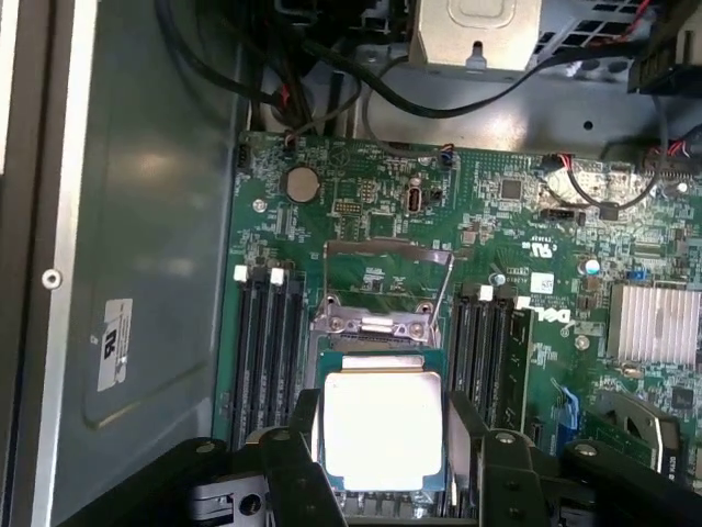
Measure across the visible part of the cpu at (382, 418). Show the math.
True size ~ 4.2 cm
Edge pixels: (382, 356), (384, 491)
Apparent size = sqrt((384 - 382)**2 + (491 - 356)**2) = 135 px
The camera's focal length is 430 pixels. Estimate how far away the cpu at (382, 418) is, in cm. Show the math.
Distance from the camera = focal length * true size / apparent size = 430 * 4.2 / 135 = 13.4 cm
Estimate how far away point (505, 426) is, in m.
0.24
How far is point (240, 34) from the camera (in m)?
0.24
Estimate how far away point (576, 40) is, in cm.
24.0
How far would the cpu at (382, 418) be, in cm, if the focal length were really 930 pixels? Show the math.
Distance from the camera = focal length * true size / apparent size = 930 * 4.2 / 135 = 28.9 cm
